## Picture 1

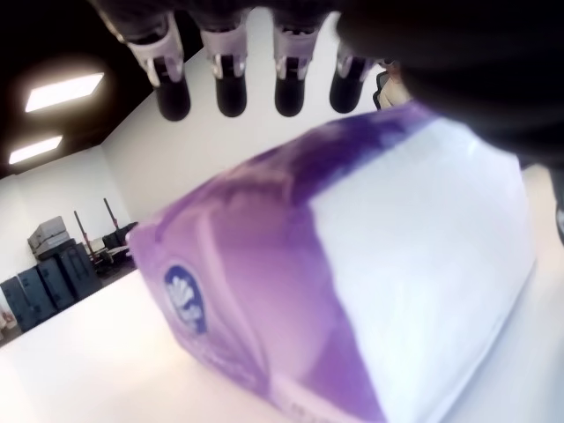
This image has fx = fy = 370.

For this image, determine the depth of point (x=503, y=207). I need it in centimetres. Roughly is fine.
About 9 cm.

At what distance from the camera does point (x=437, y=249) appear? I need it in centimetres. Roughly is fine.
About 7 cm.

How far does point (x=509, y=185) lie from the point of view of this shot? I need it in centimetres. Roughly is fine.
About 9 cm.

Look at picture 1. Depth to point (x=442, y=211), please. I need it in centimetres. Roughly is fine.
About 7 cm.

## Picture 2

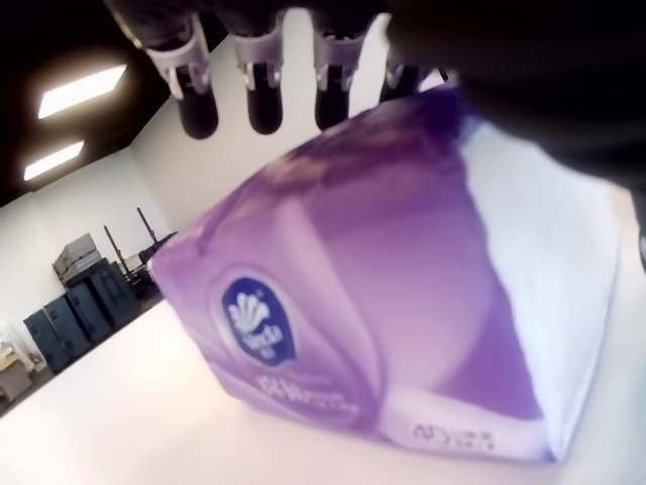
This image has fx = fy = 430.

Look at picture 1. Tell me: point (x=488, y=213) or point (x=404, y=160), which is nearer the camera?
Point (x=404, y=160).

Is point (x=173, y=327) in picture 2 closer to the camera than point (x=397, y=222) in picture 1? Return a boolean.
False

